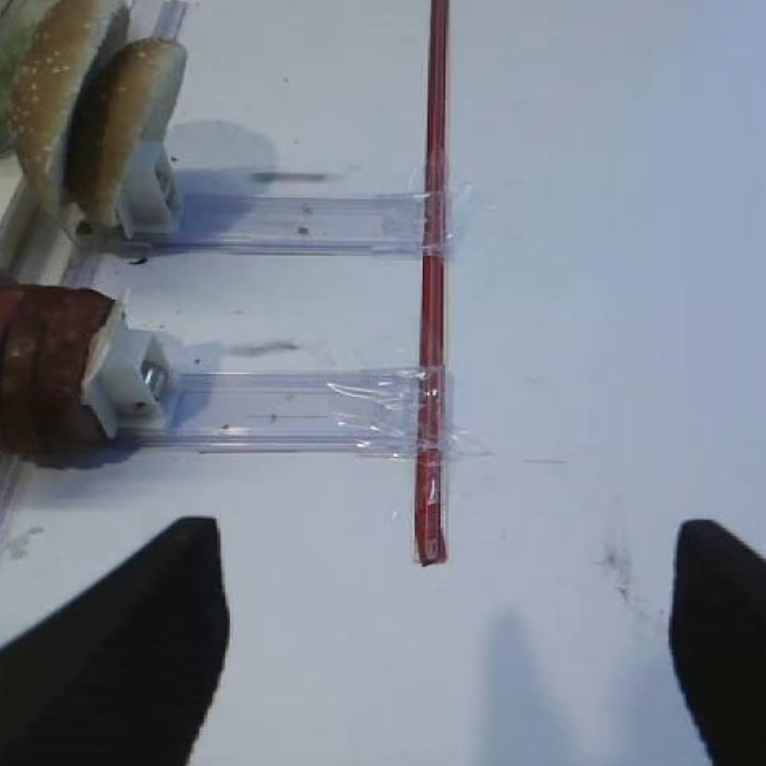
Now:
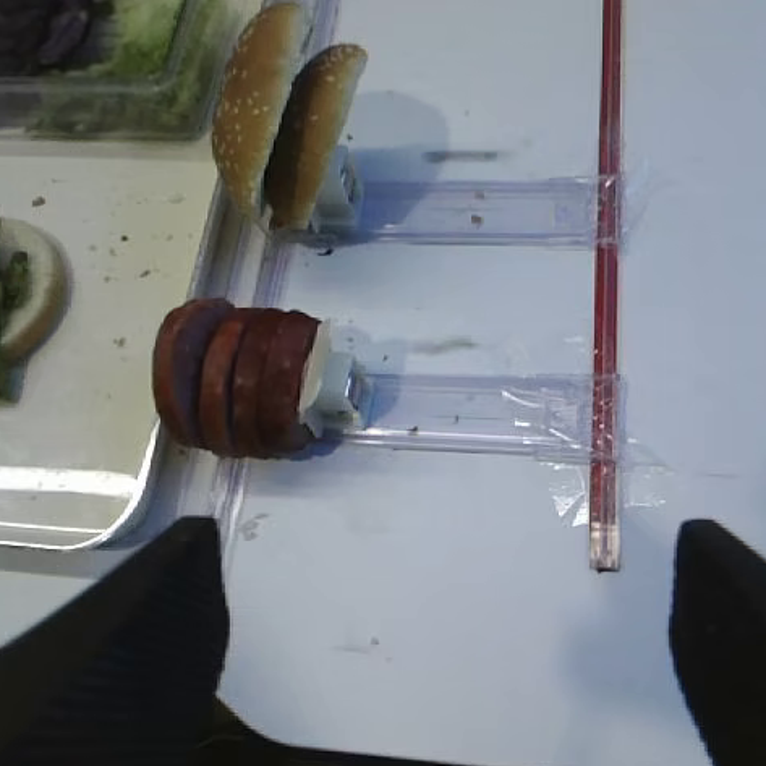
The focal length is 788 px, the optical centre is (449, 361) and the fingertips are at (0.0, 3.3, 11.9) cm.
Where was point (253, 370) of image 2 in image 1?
[30, 338]
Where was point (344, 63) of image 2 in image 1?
[158, 45]
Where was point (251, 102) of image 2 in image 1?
[51, 62]
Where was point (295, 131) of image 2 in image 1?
[101, 103]
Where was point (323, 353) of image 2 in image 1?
[117, 330]
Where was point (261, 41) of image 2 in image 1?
[67, 6]
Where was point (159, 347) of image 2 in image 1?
out of view
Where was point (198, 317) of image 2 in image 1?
out of view
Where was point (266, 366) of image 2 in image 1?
[46, 336]
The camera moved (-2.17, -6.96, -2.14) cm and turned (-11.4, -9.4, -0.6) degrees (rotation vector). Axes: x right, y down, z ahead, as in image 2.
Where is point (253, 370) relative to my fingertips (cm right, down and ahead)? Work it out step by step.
Match in image 1: (30, 338)
Lens distortion: small
Without the rotation = (30, 338) rotated by (11.4, 9.4, 0.6) degrees = (177, 181)
Shift in y = 181 − 370 = -189 px
Pixels from centre = 181 − 361 = -180 px
Depth = (focal length × move down − pixels from centre × move ahead) / shift = (788 × (-6.96) − (-180) × (-2.14)) / (-189) = (-5484.48 − 385.2) / (-189) = -5869.68 / (-189) = 31.1 cm
Right of the camera = (x − centre x) × depth / focal length = (253 − 449) × 31.1 / 788 = -7.7 cm
Down from the camera = (y − centre y) × depth / focal length = (370 − 361) × 31.1 / 788 = 0.4 cm
From the fingertips = (right, down, depth) − fingertips = (-7.7, 0.4, 31.1) − (0.0, 3.3, 11.9) = (-7.7, -2.9, 19.2) cm
Would closing now pinch that exact spot? no
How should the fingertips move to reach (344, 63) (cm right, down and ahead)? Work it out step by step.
Match in image 1: (158, 45)
Lens distortion: small
Without the rotation = (158, 45) rotated by (11.4, 9.4, 0.6) degrees = (280, -137)
Shift in y = -137 − 63 = -200 px
Pixels from centre = -137 − 361 = -498 px
Depth = (focal length × move down − pixels from centre × move ahead) / shift = (788 × (-6.96) − (-498) × (-2.14)) / (-200) = (-5484.48 − 1065.72) / (-200) = -6550.2 / (-200) = 32.8 cm
Right of the camera = (x − centre x) × depth / focal length = (344 − 449) × 32.8 / 788 = -4.4 cm
Down from the camera = (y − centre y) × depth / focal length = (63 − 361) × 32.8 / 788 = -12.4 cm
From the fingertips = (right, down, depth) − fingertips = (-4.4, -12.4, 32.8) − (0.0, 3.3, 11.9) = (-4.4, -15.7, 20.9) cm
Would closing now pinch that exact spot? no
